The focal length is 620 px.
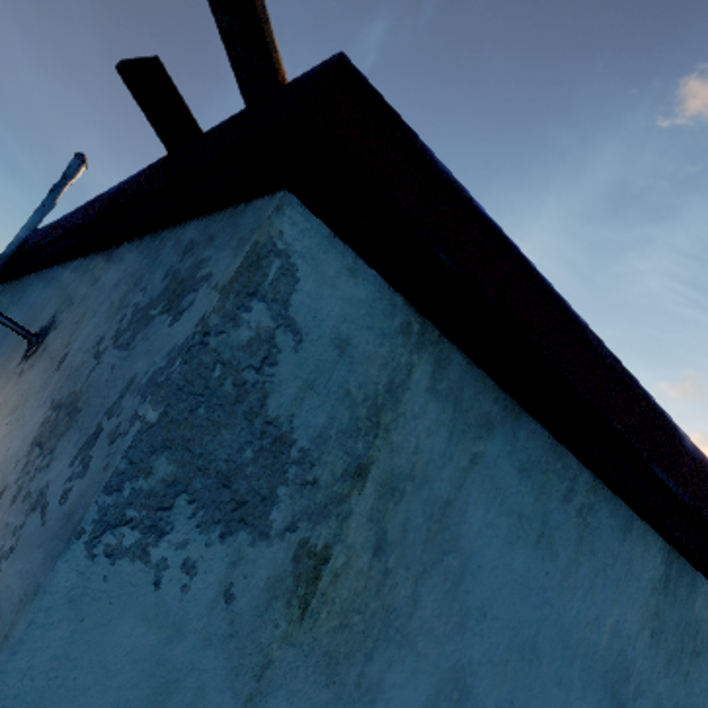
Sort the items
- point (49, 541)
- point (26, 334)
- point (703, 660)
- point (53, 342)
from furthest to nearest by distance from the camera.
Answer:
1. point (703, 660)
2. point (26, 334)
3. point (53, 342)
4. point (49, 541)

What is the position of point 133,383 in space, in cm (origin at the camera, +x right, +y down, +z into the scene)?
(-43, 6, 117)

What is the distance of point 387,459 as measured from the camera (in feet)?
4.59

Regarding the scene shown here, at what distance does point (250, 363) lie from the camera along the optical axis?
117 cm

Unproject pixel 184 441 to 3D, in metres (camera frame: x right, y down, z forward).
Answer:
(-0.30, 0.15, 1.09)

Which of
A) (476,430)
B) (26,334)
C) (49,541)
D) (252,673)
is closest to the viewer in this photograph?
(49,541)

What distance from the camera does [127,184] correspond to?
6.67 feet

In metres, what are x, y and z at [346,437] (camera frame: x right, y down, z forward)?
(-0.03, 0.17, 1.32)

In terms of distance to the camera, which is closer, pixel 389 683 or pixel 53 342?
pixel 389 683

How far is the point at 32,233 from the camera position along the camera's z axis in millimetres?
3372

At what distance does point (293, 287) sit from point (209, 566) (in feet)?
1.76

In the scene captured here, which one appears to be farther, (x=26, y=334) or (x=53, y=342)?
(x=26, y=334)

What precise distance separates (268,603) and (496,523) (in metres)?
0.65

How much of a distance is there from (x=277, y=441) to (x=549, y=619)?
981 mm

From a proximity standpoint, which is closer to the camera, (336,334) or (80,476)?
(80,476)

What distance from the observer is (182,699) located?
3.64 ft

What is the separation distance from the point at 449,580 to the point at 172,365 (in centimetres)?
85

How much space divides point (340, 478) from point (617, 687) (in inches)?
47.2

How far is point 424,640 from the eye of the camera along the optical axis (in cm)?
148

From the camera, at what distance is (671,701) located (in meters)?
2.17

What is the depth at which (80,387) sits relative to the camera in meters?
1.38

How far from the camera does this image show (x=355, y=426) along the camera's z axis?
52.7 inches

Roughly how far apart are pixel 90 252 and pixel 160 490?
1463 millimetres
